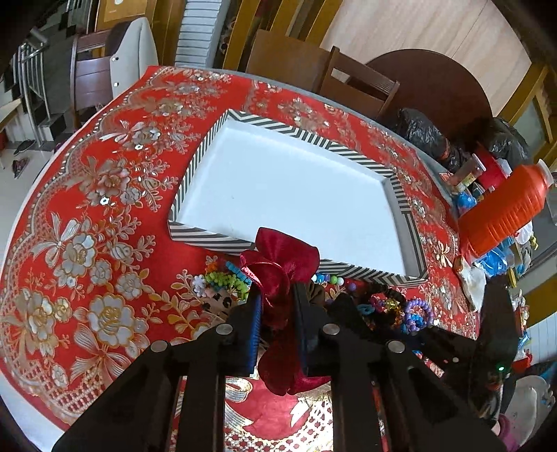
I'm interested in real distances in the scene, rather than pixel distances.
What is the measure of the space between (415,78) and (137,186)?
53.30 inches

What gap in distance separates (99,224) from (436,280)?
51.0cm

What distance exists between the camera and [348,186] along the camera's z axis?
13.20 inches

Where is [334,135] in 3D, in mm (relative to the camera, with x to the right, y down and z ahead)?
(124, -220, 432)

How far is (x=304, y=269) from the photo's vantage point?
0.129 m

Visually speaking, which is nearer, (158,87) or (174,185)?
(174,185)

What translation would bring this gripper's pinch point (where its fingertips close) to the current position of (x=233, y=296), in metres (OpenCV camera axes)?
(-0.041, 0.022, 0.054)

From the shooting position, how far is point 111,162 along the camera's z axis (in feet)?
0.711

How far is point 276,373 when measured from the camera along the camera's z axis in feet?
0.330

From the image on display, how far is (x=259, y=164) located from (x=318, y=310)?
24.4 centimetres

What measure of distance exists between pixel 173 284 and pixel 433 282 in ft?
1.281

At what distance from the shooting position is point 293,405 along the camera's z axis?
0.497 feet

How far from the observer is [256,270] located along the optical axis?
0.366 feet

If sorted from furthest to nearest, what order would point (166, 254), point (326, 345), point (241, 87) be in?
point (241, 87), point (166, 254), point (326, 345)

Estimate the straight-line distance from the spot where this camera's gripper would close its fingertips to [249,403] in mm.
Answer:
117

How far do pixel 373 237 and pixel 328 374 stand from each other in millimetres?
266

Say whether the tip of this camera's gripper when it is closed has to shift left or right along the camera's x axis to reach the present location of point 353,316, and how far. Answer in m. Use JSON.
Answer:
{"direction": "right", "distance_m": 0.073}

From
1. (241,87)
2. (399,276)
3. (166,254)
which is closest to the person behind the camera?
(166,254)

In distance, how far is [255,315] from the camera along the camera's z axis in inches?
3.43

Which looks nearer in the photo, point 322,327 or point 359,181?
point 322,327

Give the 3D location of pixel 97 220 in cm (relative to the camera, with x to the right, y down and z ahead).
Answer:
(-20.2, -1.5, 17.6)

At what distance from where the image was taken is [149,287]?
168 millimetres

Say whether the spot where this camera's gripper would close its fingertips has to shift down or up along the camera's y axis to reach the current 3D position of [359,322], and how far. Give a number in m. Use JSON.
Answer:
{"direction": "down", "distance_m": 0.051}

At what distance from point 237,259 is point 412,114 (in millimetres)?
1002

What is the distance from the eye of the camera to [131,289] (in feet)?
0.524

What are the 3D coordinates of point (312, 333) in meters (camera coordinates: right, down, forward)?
(0.013, 0.039, 0.077)

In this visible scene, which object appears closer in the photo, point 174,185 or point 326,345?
point 326,345
